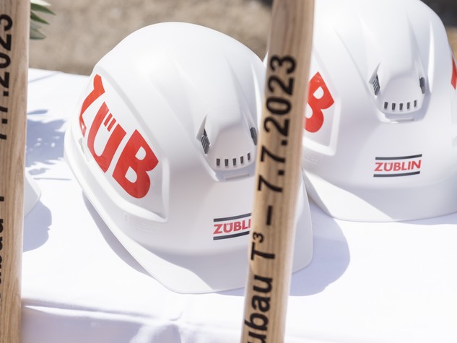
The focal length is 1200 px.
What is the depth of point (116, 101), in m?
1.048
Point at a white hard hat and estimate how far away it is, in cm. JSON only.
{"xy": [175, 153], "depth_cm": 99.2}
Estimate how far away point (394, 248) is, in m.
1.054
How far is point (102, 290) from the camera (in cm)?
98.2
